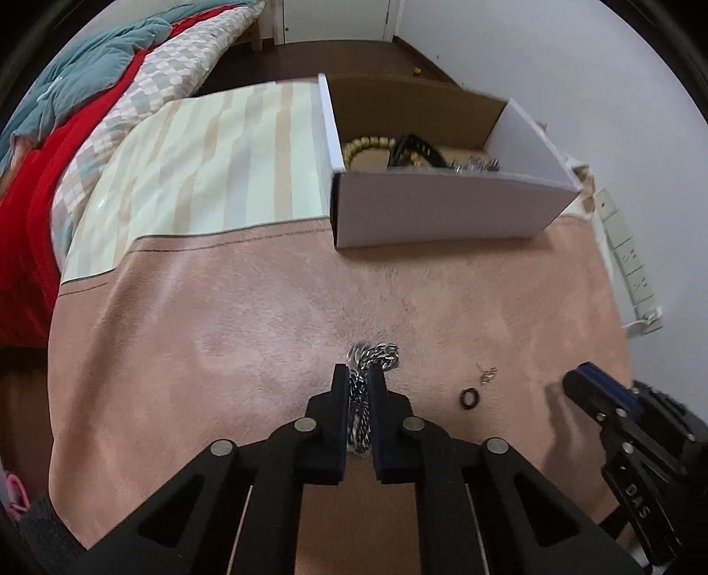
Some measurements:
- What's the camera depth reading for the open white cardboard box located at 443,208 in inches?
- Approximately 5.9in
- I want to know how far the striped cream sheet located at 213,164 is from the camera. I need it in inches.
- Approximately 7.5in
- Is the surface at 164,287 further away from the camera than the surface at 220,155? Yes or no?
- No
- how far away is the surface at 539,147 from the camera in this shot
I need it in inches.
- Approximately 6.4in
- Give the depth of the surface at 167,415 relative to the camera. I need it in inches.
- Approximately 5.0in
